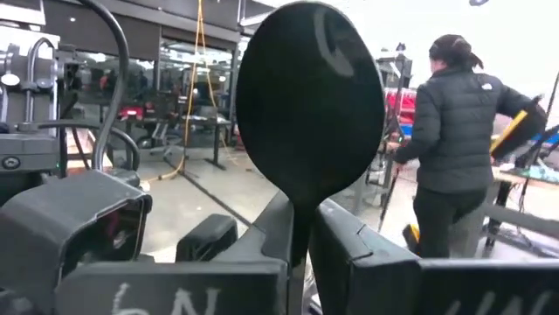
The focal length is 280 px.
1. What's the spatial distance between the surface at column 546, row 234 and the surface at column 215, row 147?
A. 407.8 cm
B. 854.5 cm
A
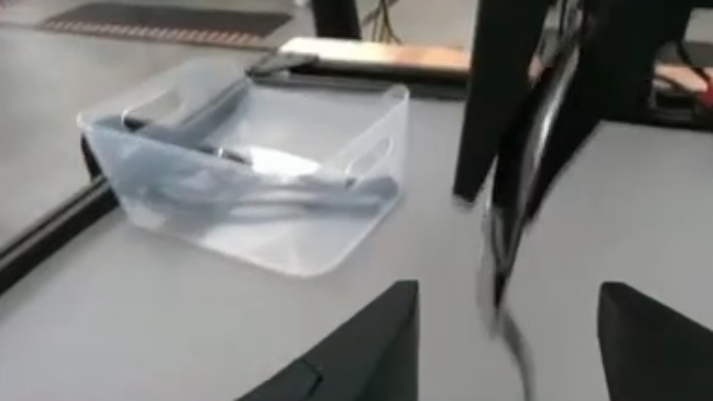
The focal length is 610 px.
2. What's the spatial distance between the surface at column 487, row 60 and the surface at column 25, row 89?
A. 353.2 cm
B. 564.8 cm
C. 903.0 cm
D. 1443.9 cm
A
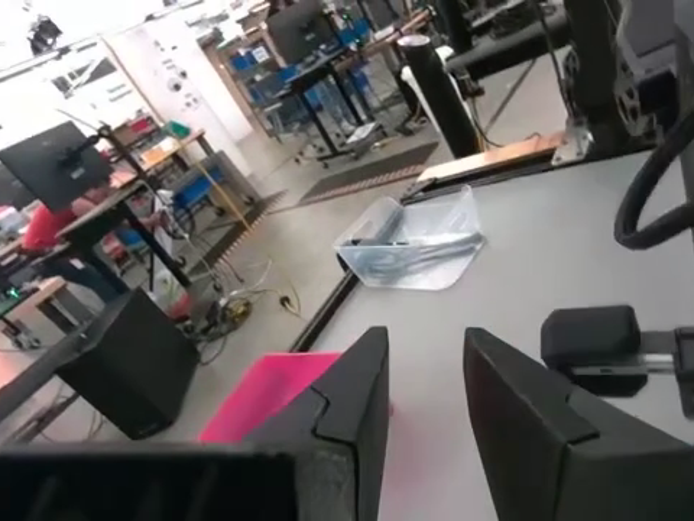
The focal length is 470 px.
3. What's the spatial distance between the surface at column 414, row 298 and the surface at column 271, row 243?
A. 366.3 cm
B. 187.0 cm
A
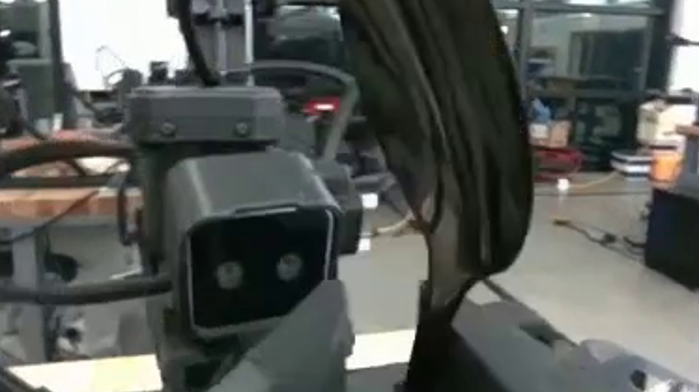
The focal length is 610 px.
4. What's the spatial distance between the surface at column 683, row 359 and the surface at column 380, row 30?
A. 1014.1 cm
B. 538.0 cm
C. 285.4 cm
C
